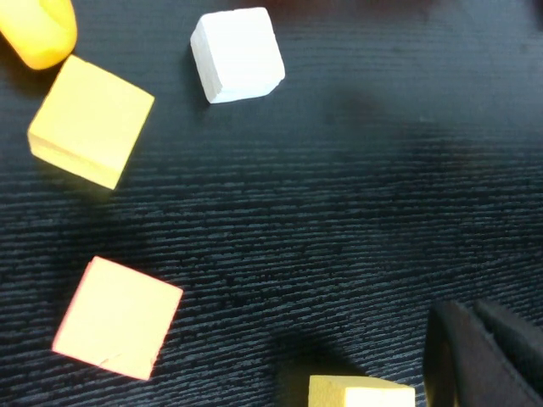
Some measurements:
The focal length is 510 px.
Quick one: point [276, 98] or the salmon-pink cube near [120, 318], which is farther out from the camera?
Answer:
Point [276, 98].
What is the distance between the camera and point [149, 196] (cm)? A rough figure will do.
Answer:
24 centimetres.
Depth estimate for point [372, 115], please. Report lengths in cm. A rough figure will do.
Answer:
30 centimetres.
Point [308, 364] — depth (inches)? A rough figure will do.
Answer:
10 inches.
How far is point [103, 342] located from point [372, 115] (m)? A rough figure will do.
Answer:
0.20 metres.
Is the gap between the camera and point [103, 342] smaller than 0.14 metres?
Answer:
Nope.
